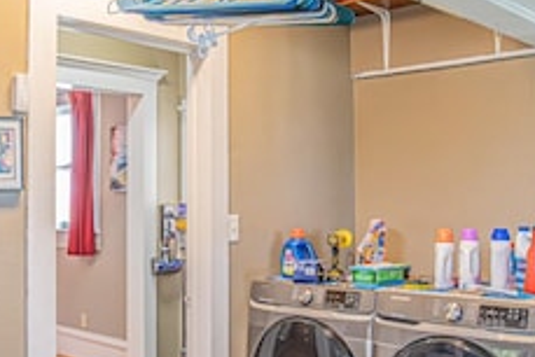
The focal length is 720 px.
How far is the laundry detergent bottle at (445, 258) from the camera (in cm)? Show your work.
Edges: (444, 228), (444, 290)
Actual size ≈ 27.7 cm
Apparent size = 290 - 228 = 62 px
Distance = focal length * actual size / apparent size = 720 * 27.7 / 62 = 321.7 cm
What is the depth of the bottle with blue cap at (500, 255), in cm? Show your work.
Edges: (501, 227), (500, 291)
Actual size ≈ 27.8 cm
Apparent size = sqrt((501 - 500)^2 + (291 - 227)^2) = 64 px
Distance = focal length * actual size / apparent size = 720 * 27.8 / 64 = 312.8 cm
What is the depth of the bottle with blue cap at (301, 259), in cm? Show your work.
Edges: (300, 228), (300, 282)
Actual size ≈ 25.4 cm
Apparent size = 282 - 228 = 54 px
Distance = focal length * actual size / apparent size = 720 * 25.4 / 54 = 338.7 cm
